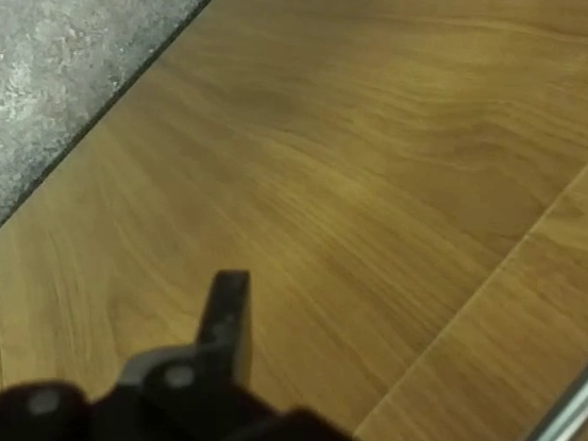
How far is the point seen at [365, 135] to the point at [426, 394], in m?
The straight-line distance between the point seen at [365, 135] and the point at [426, 394] is 0.17 meters.
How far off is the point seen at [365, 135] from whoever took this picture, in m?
The range from the camera to the point seen at [365, 135] is 0.39 meters.
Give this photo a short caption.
Wrist-camera view of wood-grain panels
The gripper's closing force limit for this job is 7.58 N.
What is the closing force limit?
The closing force limit is 7.58 N.
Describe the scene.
A brown wood-grain surface, divided by a thin seam, fills most of the view. A mottled grey surface is in the upper left corner, and a shiny metallic strip shows in the lower right corner. Part of a dark gripper is blurred at the bottom left.
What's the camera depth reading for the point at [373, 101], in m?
The scene depth at the point at [373, 101] is 0.41 meters.
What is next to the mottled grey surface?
The brown wood-grain panel
